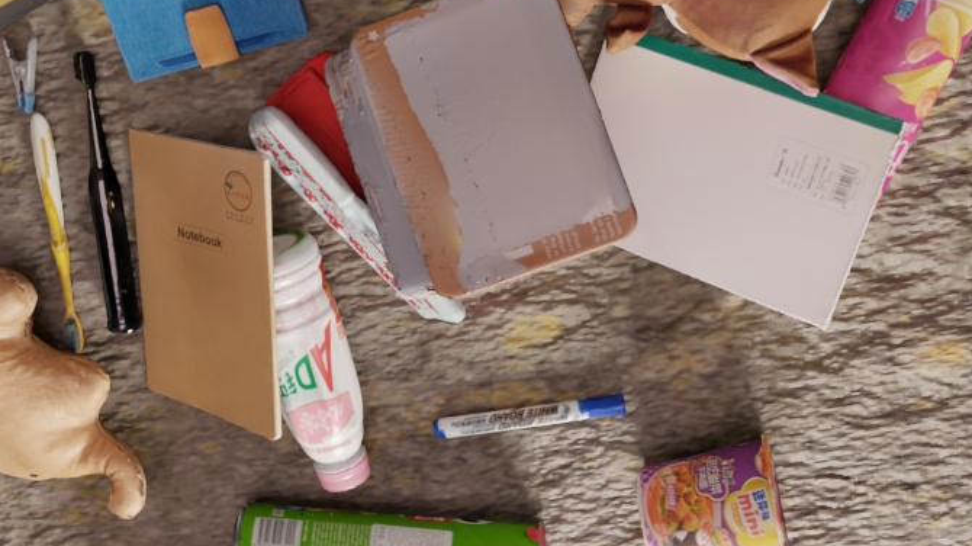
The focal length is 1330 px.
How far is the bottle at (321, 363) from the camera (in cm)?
98.7
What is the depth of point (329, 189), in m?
0.884
